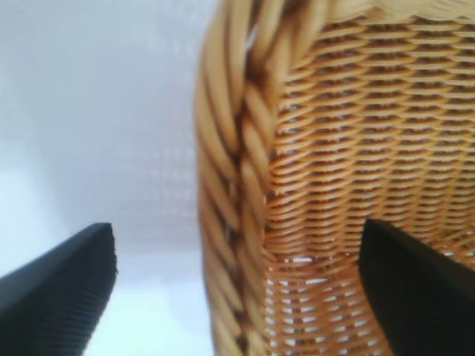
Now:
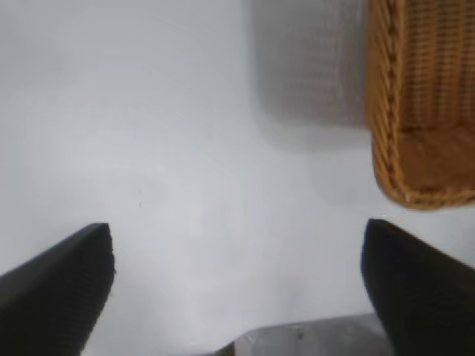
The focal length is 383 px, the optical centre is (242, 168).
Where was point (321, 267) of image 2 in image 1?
out of view
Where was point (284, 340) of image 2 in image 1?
out of view
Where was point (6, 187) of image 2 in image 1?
out of view
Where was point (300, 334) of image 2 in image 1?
out of view
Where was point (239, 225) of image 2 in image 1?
out of view
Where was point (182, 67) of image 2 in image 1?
out of view
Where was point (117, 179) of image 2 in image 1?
out of view
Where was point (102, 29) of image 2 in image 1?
out of view
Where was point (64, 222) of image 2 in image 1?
out of view
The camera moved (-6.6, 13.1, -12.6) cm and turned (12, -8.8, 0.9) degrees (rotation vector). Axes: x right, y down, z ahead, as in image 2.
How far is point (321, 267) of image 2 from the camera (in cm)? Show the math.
Same point in image 1: out of view, so can't triangulate
Depth ~ 34.7 cm
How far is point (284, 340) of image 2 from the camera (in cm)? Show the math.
Same point in image 1: out of view, so can't triangulate
Depth ~ 36.5 cm
